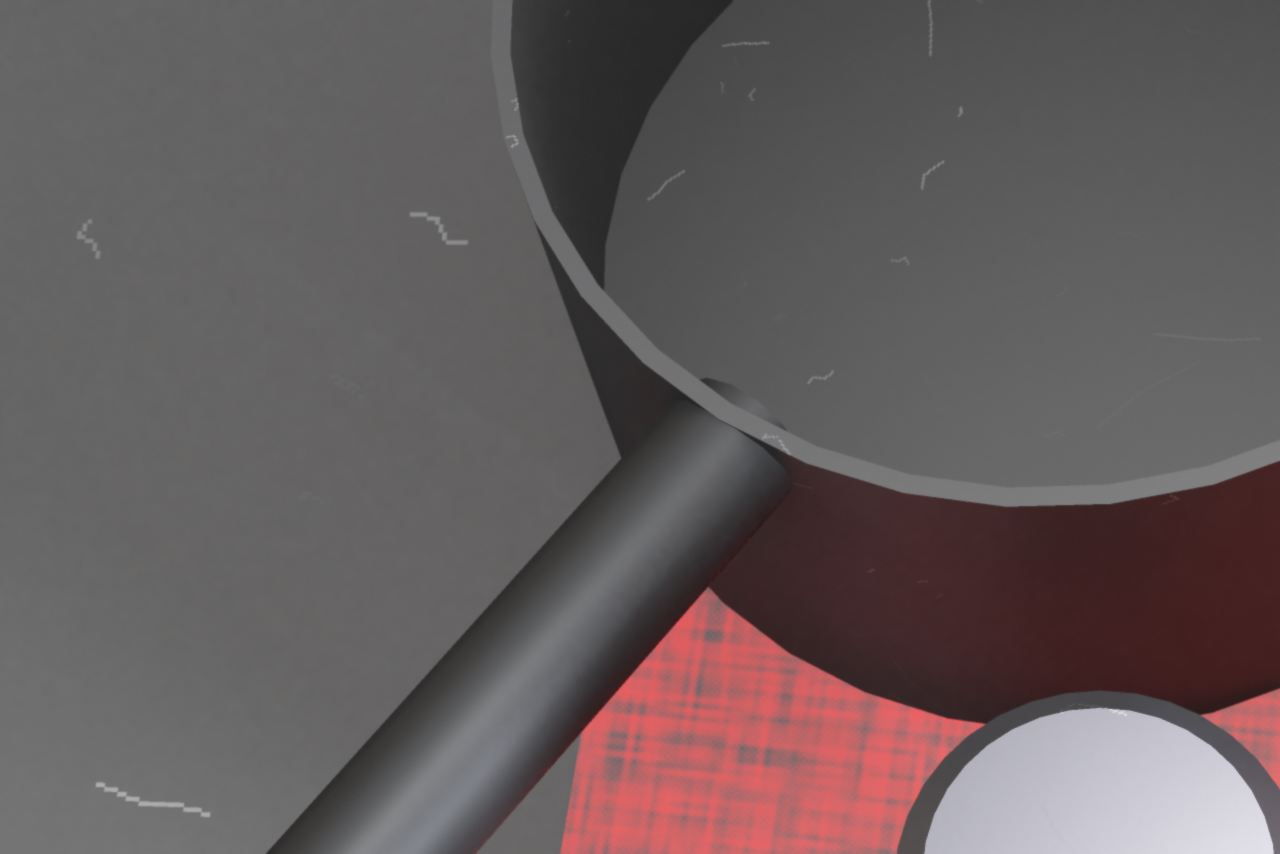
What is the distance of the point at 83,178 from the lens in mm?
796

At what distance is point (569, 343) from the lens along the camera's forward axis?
0.770m

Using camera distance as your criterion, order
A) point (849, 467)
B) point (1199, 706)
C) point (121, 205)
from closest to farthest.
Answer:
point (849, 467)
point (1199, 706)
point (121, 205)

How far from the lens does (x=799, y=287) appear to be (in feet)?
2.508

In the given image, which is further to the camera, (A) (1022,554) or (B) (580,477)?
(B) (580,477)

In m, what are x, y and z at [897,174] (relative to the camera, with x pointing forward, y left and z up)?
(0.771, -0.044, 0.043)

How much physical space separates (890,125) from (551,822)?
13.6cm

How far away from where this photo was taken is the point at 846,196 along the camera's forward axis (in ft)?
2.529

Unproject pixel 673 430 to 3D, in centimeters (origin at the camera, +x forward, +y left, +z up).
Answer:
(65.5, -0.5, -0.1)

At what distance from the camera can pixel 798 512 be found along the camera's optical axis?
0.672 meters

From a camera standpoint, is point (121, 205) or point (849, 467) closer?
point (849, 467)

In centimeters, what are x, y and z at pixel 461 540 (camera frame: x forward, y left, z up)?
(75.7, 3.0, -1.9)

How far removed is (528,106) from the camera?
699mm

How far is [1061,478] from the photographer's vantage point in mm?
744

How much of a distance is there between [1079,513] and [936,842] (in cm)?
7.9

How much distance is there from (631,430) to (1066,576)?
0.079m

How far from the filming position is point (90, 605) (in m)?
0.760

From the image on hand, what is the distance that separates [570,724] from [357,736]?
114 millimetres

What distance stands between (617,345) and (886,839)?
0.106 meters

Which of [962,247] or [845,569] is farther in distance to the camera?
[962,247]

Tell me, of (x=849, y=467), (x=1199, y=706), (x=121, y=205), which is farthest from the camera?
(x=121, y=205)

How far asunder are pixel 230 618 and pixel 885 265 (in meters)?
0.125

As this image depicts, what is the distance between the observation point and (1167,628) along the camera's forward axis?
69.0 cm
